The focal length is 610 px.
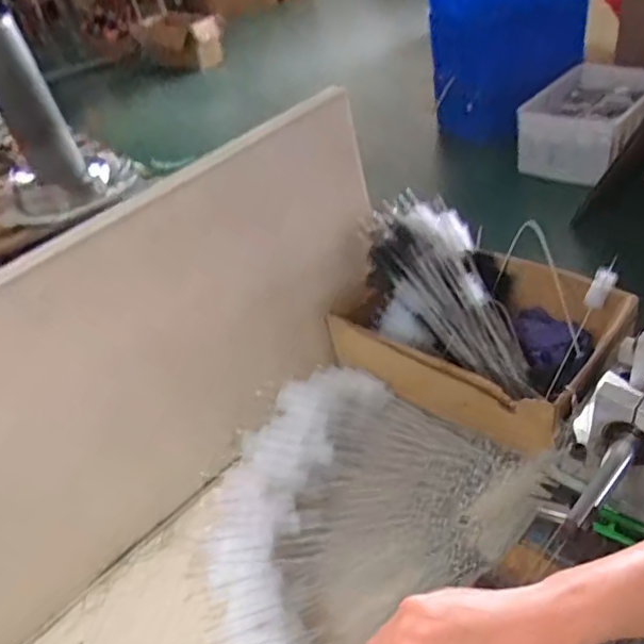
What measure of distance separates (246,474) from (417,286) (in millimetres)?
270

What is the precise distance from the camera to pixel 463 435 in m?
0.60

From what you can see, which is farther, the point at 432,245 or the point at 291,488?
the point at 432,245

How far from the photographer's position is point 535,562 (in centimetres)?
44.0

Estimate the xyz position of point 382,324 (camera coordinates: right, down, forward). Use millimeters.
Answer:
(74, 5, 714)

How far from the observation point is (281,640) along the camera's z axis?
0.45 meters

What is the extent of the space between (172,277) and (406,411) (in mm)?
253

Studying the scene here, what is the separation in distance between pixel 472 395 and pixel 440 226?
22.3cm

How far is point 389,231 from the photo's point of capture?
69.7cm

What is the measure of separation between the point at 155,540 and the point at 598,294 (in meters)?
0.51

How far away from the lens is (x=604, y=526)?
1.458 ft

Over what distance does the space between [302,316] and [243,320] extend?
0.253 feet

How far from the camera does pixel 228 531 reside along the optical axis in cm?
50.8

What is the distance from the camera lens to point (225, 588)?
47.9 centimetres

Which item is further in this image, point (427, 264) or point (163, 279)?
point (427, 264)

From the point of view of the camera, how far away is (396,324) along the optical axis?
0.70m

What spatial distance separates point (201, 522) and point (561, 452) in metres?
0.33

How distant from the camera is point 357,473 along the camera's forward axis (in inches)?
22.69

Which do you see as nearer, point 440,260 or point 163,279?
point 163,279

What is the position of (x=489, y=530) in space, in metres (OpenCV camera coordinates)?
(0.155, 0.193, 0.528)

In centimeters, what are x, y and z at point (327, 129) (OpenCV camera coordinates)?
(1.2, -17.2, 62.3)
